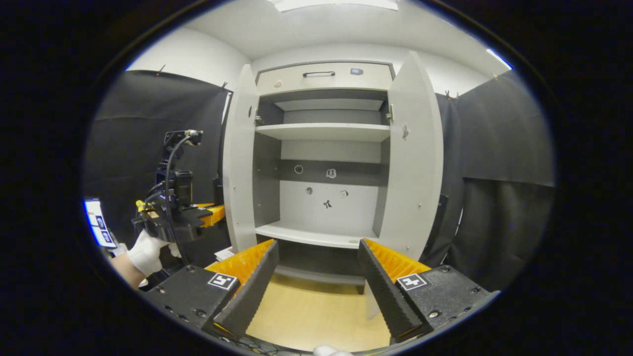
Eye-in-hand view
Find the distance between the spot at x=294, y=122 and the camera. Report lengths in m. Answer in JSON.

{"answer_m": 0.674}

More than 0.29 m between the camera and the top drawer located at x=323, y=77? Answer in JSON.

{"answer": true}

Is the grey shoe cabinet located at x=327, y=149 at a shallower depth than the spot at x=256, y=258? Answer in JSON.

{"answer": false}

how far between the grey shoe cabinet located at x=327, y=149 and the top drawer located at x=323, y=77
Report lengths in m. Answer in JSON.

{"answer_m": 0.359}

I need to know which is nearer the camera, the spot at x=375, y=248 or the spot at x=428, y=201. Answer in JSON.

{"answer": "spot at x=375, y=248"}

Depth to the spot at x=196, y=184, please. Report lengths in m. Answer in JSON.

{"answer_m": 0.658}

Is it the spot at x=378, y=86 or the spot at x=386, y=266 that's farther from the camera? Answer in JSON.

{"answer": "spot at x=378, y=86"}

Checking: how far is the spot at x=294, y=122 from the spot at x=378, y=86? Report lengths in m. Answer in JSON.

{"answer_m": 0.426}

